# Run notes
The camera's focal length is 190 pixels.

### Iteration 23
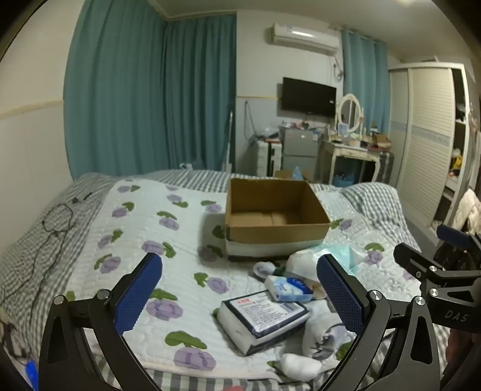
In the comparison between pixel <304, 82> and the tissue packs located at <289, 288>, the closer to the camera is the tissue packs located at <289, 288>.

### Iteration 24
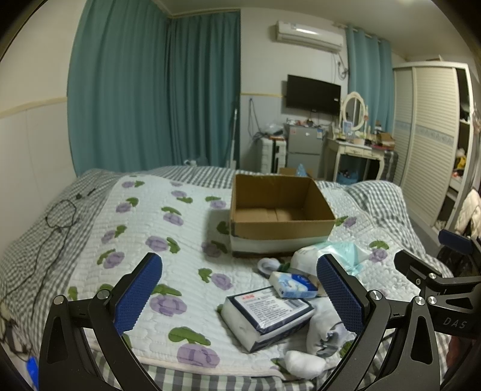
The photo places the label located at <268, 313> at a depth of 0.7 feet.
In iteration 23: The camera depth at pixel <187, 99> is 6.7 feet.

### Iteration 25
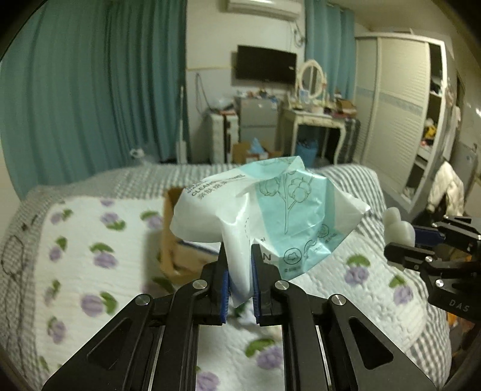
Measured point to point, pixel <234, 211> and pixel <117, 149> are 7.6 feet apart.

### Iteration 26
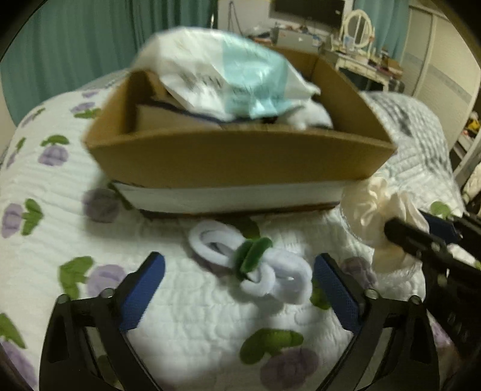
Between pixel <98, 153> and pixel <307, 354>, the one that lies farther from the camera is pixel <307, 354>.
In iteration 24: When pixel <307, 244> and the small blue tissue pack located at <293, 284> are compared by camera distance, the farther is pixel <307, 244>.
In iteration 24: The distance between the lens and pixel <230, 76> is 6.3 feet.
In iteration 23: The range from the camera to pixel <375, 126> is 6.4 feet.
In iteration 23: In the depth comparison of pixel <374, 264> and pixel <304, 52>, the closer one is pixel <374, 264>.
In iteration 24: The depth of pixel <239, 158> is 7.7 feet.
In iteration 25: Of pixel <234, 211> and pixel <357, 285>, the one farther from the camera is pixel <357, 285>.
